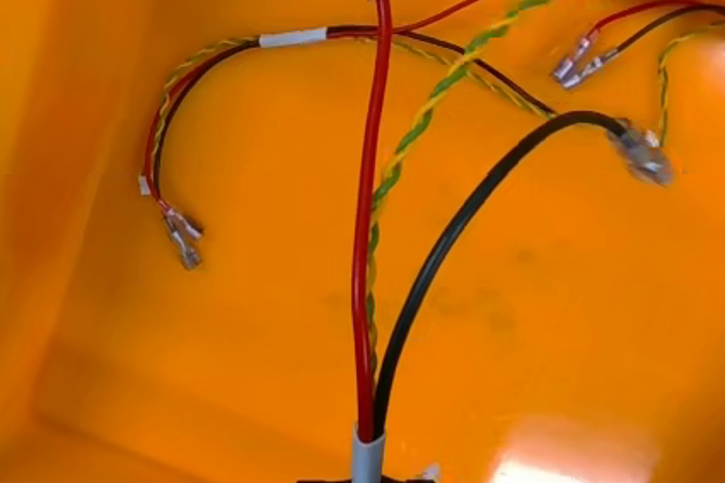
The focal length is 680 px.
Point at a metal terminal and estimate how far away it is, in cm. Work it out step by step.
Location: (645, 157)
Edges: (628, 164), (658, 145)
Apparent span = √((658 − 628)² + (164 − 145)²) = 36 px
Physical span ≈ 1.3 cm
Distance from the camera = focal length × physical span / apparent span = 680 × 1.3 / 36 = 24.6 cm
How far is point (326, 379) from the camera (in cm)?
28.0
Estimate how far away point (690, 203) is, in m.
0.25
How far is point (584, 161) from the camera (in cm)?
24.7
